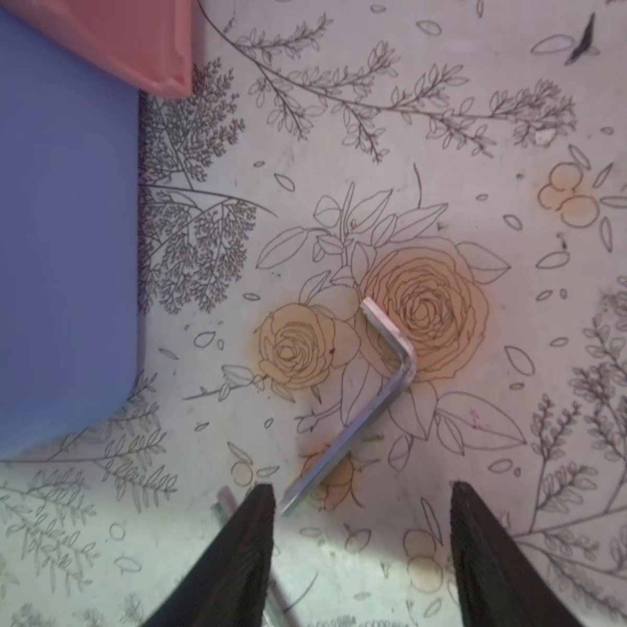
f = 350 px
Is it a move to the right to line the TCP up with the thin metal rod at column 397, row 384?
yes
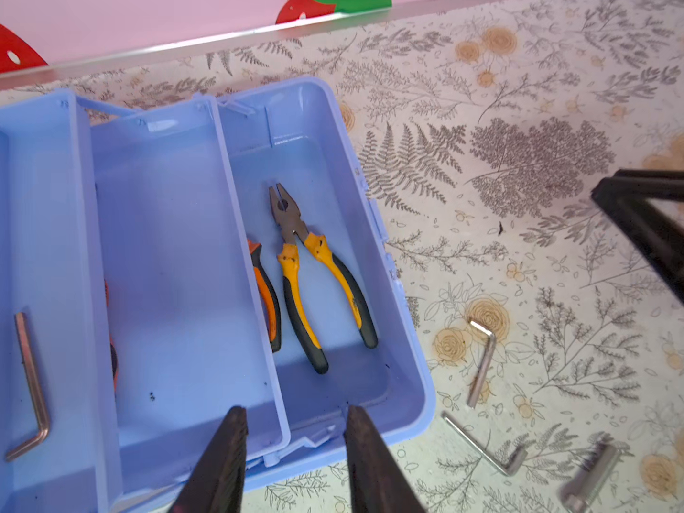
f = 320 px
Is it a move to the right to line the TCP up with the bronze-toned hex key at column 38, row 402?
no
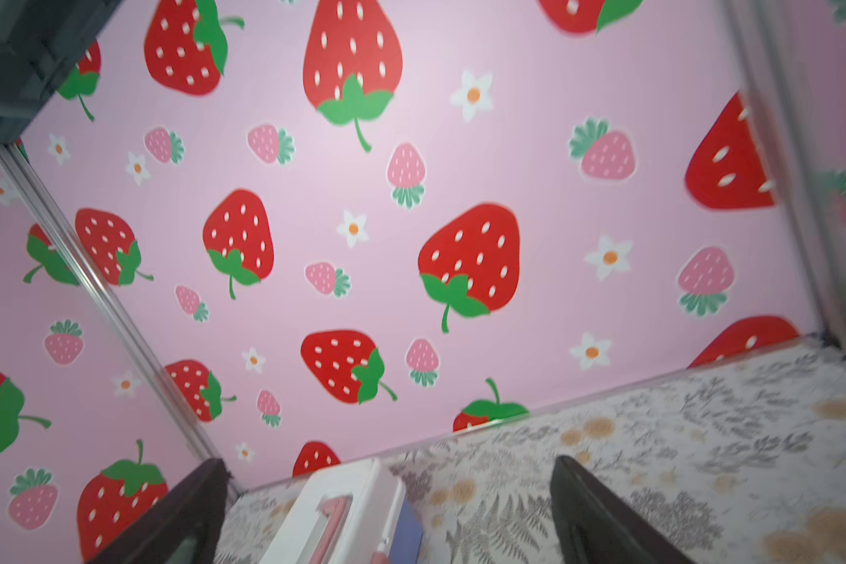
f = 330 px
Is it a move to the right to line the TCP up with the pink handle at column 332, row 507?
no
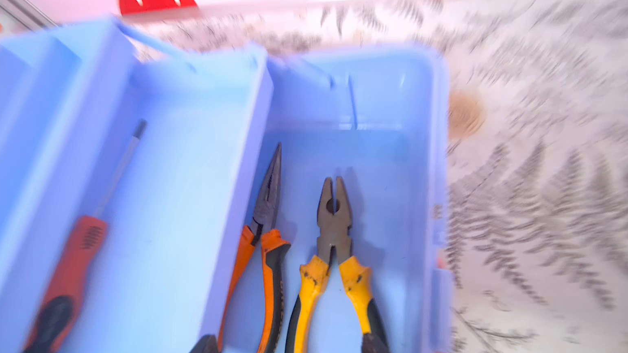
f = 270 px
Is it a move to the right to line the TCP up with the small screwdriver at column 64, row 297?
no
